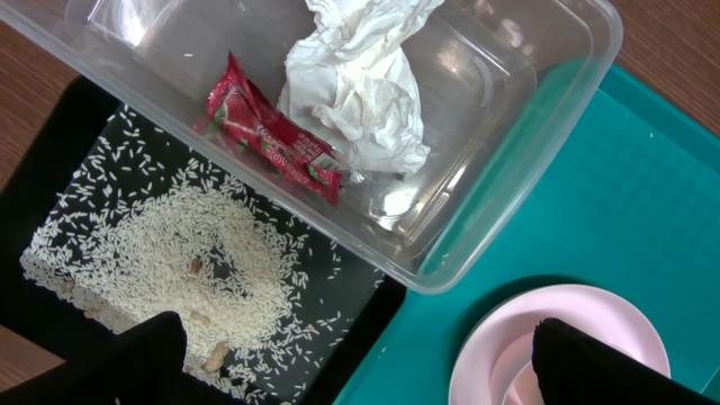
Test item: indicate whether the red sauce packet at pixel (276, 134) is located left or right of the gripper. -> Hmm, left.
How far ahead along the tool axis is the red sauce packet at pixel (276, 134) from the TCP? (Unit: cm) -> It's 18.0cm.
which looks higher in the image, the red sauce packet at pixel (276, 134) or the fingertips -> In the image, the red sauce packet at pixel (276, 134) appears higher than the fingertips.
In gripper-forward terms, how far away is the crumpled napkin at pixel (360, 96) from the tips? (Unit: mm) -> 187mm.
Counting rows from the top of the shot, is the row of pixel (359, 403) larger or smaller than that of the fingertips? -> The row number is larger for pixel (359, 403).
